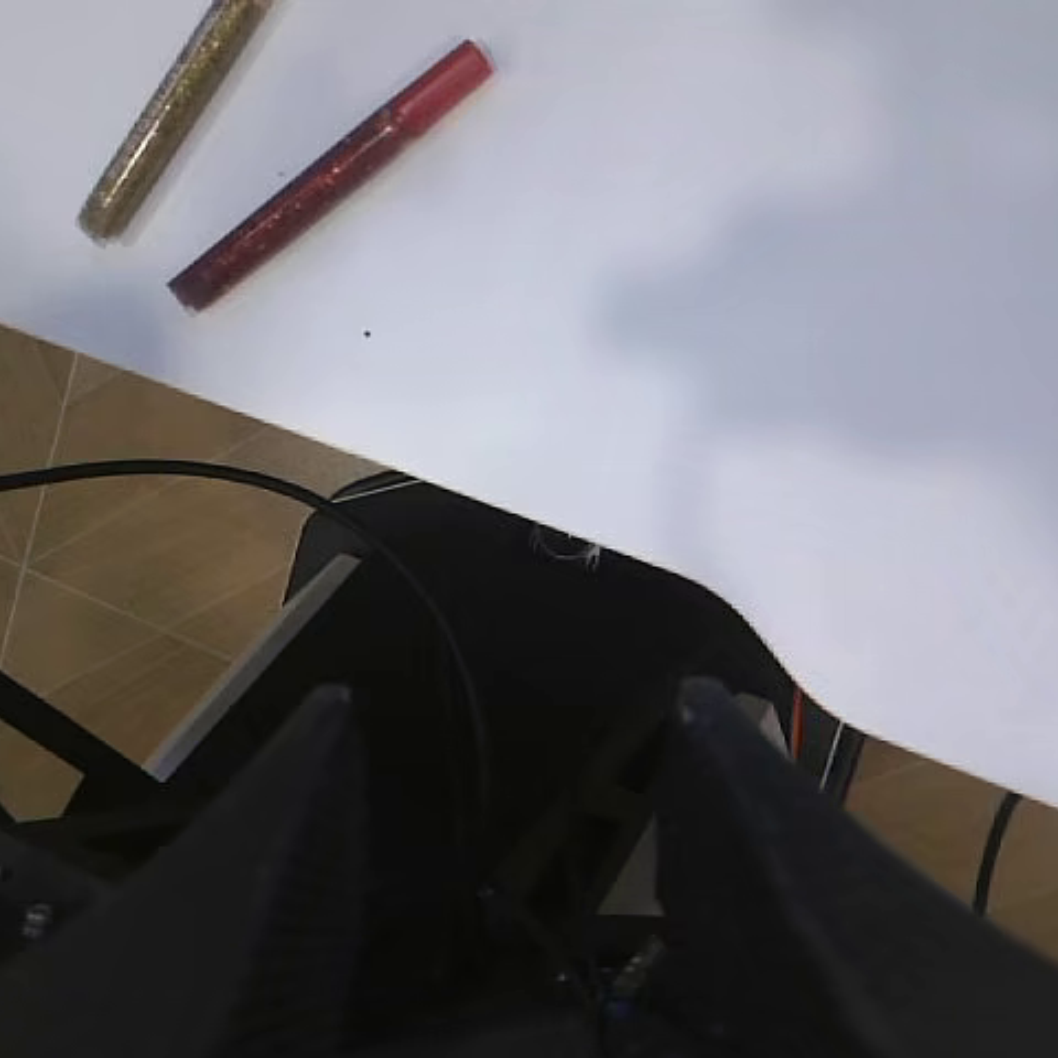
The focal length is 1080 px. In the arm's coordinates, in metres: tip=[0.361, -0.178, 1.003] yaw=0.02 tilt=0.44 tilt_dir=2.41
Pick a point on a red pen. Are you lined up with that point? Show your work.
Red pen: at (366, 148)
Spot straight below the gripper: (725, 483)
Gap right in the image ~ -0.115 m
Gap up in the image ~ 0.102 m
Image right, in the arm's axes = (cos(yaw), sin(yaw)) = (cos(0.02), sin(0.02)) = (1.000, 0.020)
Image up, in the arm's axes = (-sin(yaw), cos(yaw)) = (-0.020, 1.000)
Move = gap right * image right + gap up * image up = -0.115 * (1.000, 0.020) + 0.102 * (-0.020, 1.000) = (-0.117, 0.100) m
New position = tip + move = (0.361, -0.178) + (-0.117, 0.100) = (0.244, -0.078) m
Length of the move = sqrt((-0.117)**2 + 0.100**2) = 0.154 m
Lined up (within 0.02 m)? 0.154 >= 0.02, so no
